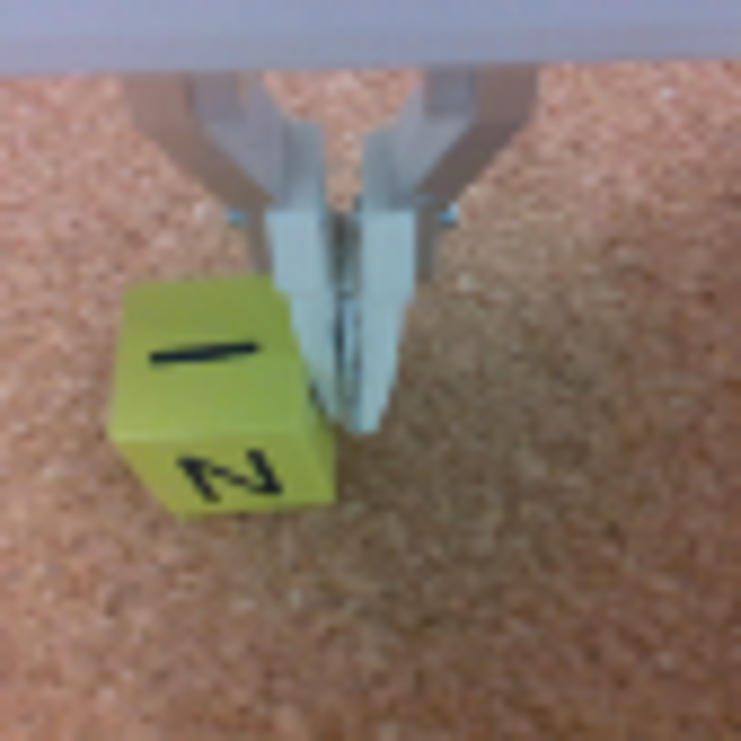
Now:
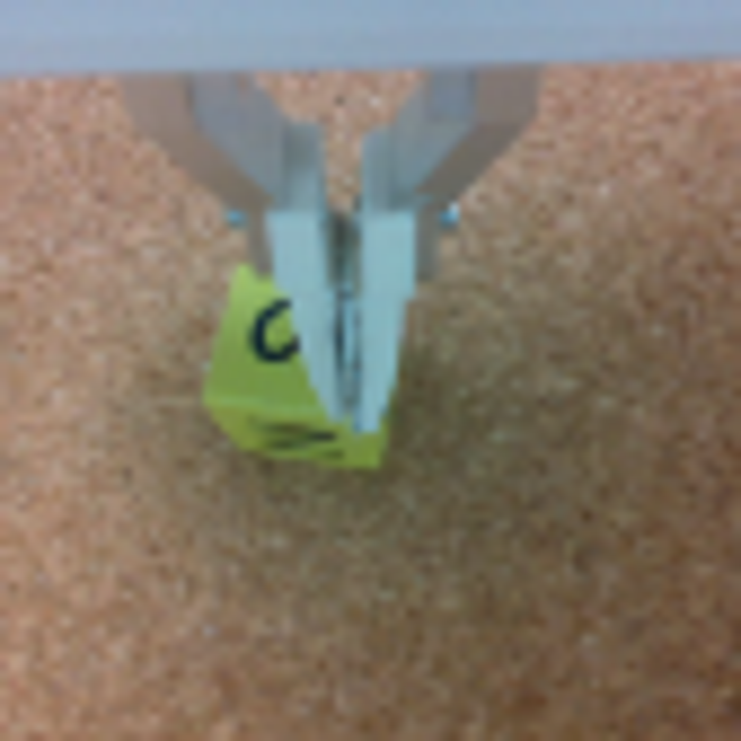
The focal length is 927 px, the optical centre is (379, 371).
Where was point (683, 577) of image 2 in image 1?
[220, 614]
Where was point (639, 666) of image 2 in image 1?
[156, 719]
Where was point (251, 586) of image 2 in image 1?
out of view
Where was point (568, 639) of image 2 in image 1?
[85, 695]
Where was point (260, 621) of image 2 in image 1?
out of view
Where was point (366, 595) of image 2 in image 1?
out of view
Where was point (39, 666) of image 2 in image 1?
out of view
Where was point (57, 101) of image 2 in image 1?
out of view
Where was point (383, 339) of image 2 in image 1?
moved
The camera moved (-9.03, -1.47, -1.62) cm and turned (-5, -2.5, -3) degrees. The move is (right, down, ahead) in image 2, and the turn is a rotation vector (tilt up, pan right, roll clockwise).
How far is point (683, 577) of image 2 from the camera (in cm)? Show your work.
Match in image 1: (220, 614)
Lens distortion: small
Corrected for the turn = (220, 614) rotated by (5, 2.5, 3) degrees = (254, 521)
Parallax in x = 254 - 683 = -429 px
Pixels from centre = 254 - 379 = -125 px
Depth = (focal length · move right - pixels from centre · move ahead) / parallax = (927 · (-9.03) - (-125) · (-1.62)) / (-429) = (-8370.81 - 202.5) / (-429) = -8573.31 / (-429) = 20.0 cm
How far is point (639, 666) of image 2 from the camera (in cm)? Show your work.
Match in image 1: (156, 719)
Lens distortion: small
Corrected for the turn = (156, 719) rotated by (5, 2.5, 3) degrees = (189, 616)
Parallax in x = 189 - 639 = -450 px
Pixels from centre = 189 - 379 = -190 px
Depth = (focal length · move right - pixels from centre · move ahead) / parallax = (927 · (-9.03) - (-190) · (-1.62)) / (-450) = (-8370.81 - 307.8) / (-450) = -8678.61 / (-450) = 19.3 cm
